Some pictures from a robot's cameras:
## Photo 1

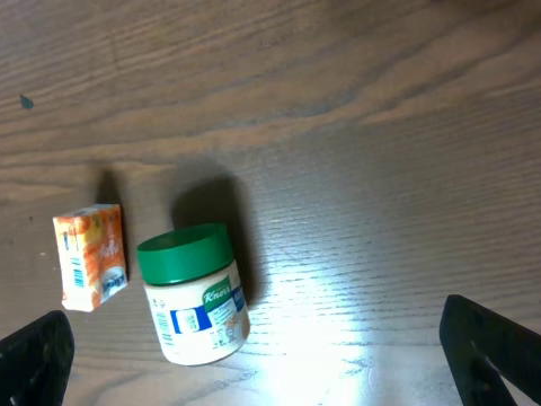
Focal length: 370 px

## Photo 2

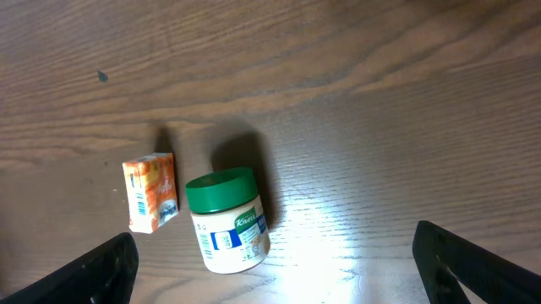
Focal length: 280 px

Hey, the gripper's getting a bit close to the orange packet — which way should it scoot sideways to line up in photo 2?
left

